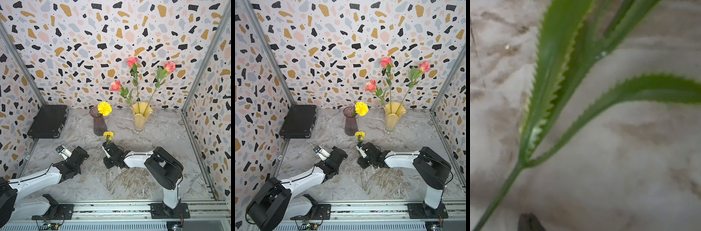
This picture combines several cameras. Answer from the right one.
The camera's distance to the surface at (683, 35) comes out to 11.2cm.
The camera depth at the surface at (491, 83) is 10.2cm.
As the crow flies, the surface at (683, 35) to the surface at (579, 175) is 5.5cm.
The straight-line distance between the surface at (677, 202) and the surface at (504, 147) is 5.5cm.
Seen from the camera, the surface at (579, 175) lies at a depth of 10.7cm.
